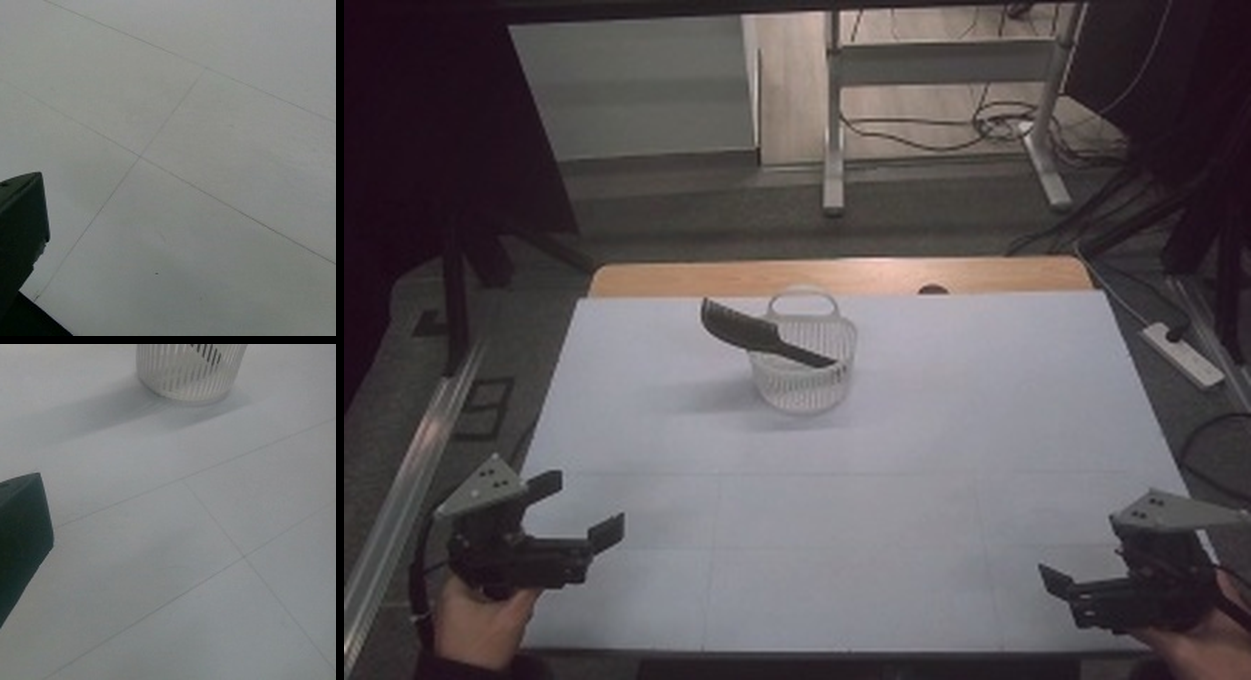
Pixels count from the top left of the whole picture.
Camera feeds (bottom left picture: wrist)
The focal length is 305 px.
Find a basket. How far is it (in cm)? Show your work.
Position in the image: (191, 375)
Edge pixels: (137, 374), (237, 374)
Span in pixels = 237 - 137 = 100 px
Physical span ≈ 11.5 cm
Distance = focal length · physical span / span in pixels = 305 · 11.5 / 100 = 35.1 cm
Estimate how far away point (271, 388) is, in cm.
41.3
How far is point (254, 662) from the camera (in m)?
0.203
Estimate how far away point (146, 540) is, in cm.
24.1
